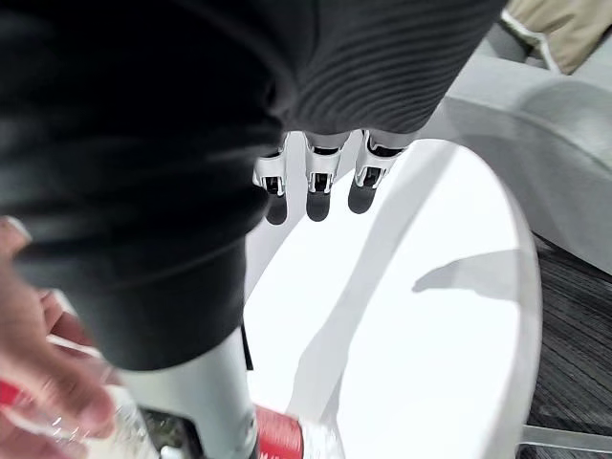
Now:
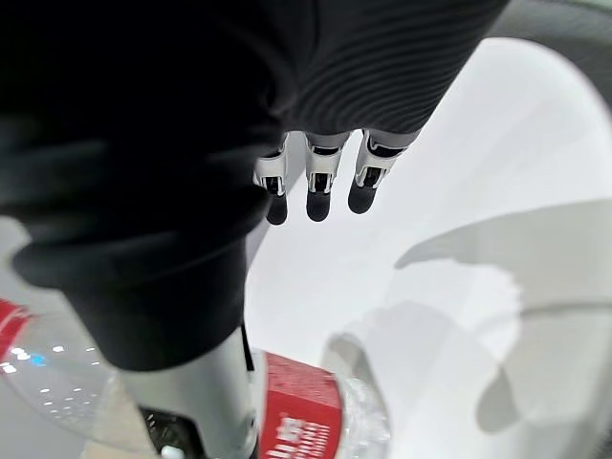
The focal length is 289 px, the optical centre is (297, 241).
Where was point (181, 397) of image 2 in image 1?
on the gripper
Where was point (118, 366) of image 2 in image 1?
on the gripper
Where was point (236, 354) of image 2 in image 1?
on the gripper
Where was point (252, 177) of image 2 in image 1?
on the gripper
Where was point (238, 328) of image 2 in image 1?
on the gripper
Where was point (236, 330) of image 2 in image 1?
on the gripper
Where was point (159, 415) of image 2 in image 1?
on the gripper
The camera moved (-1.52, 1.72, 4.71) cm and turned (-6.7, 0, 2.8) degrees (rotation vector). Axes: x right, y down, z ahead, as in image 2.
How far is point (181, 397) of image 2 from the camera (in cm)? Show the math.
Same point in image 1: it moves with the camera, so can't triangulate
Depth by eye ≈ 7.1 cm
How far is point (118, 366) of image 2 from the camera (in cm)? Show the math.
Same point in image 1: it moves with the camera, so can't triangulate
Depth by eye ≈ 6.6 cm
